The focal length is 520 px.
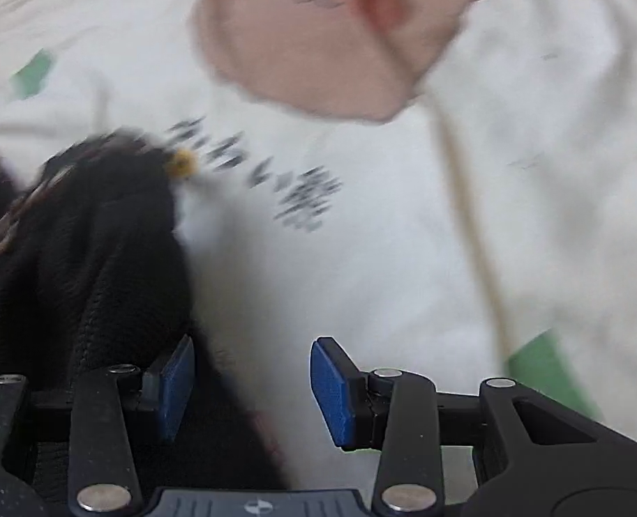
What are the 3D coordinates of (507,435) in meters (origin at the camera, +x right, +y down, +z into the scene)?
(0.030, 0.027, 0.074)

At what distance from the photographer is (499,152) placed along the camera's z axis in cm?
18.8

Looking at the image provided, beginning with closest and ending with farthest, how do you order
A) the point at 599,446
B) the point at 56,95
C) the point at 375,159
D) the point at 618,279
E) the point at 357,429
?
1. the point at 599,446
2. the point at 357,429
3. the point at 618,279
4. the point at 375,159
5. the point at 56,95

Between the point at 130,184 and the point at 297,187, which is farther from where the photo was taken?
the point at 297,187

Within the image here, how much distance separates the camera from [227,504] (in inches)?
2.23

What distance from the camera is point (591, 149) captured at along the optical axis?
0.18 m

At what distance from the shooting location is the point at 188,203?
8.93 inches

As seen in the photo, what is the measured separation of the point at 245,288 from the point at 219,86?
0.362 feet

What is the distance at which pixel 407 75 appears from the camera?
0.21 meters

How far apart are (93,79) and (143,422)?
26.7 cm

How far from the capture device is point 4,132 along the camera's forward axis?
0.993 feet

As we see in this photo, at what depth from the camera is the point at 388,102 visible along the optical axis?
21.0cm

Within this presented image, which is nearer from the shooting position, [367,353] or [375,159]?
[367,353]

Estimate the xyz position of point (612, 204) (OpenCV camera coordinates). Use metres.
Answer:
(0.107, -0.018, 0.167)

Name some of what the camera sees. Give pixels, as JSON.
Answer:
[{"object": "black garment", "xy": [44, 255]}]

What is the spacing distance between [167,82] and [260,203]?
0.10 m

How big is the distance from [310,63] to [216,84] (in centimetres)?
5.0

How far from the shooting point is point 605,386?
0.476 ft
